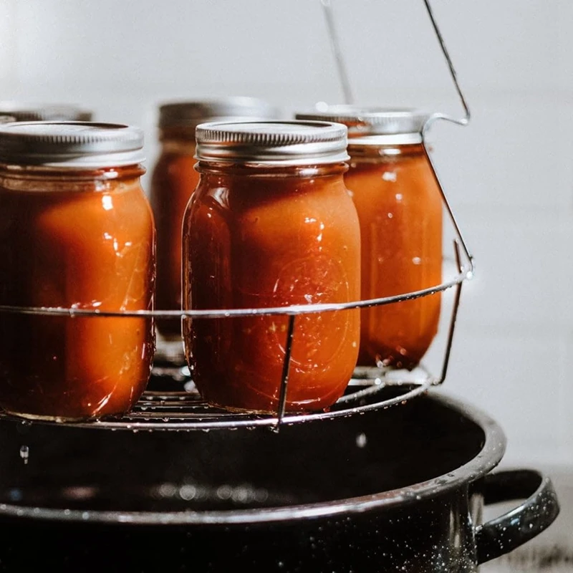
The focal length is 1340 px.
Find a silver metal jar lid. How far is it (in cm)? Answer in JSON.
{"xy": [272, 142], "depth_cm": 60.2}
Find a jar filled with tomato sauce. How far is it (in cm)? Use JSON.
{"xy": [271, 263], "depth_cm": 61.2}
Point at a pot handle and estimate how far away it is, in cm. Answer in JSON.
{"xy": [518, 516], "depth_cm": 65.0}
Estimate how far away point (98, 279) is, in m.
0.60
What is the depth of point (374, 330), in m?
0.70
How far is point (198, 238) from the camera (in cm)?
63.0
